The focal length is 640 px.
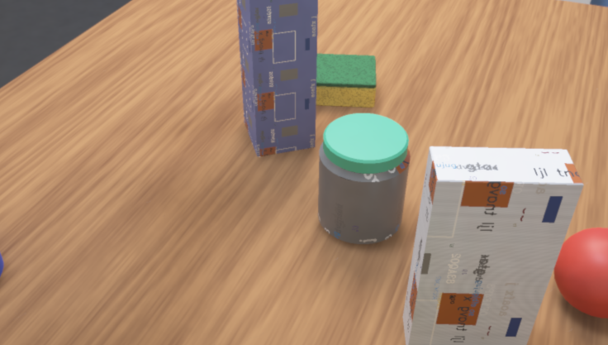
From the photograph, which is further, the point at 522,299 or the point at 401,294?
the point at 401,294

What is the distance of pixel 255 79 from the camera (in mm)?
656

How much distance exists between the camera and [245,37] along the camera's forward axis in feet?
2.159

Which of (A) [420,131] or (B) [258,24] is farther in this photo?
(A) [420,131]

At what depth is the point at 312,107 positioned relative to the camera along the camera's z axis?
2.293 ft

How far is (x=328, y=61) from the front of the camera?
82.0cm

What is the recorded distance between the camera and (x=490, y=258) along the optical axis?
0.447m

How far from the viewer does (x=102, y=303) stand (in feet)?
1.823

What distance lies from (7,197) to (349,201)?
361 mm

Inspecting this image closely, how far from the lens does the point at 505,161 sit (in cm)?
42.0

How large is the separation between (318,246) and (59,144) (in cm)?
33.9

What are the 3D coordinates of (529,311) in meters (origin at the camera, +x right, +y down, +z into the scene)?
(0.167, 0.103, 0.480)

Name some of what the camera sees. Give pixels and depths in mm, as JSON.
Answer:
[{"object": "box", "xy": [486, 247], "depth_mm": 440}, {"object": "jar", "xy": [363, 178], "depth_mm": 558}]

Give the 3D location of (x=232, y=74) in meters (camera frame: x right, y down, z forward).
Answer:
(-0.097, -0.132, 0.862)

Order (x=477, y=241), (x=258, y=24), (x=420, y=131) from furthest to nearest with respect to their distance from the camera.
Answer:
(x=420, y=131) > (x=258, y=24) > (x=477, y=241)

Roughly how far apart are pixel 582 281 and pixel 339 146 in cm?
22.6

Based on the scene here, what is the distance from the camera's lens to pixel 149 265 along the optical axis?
0.591 metres

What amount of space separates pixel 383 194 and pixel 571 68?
45.4 centimetres
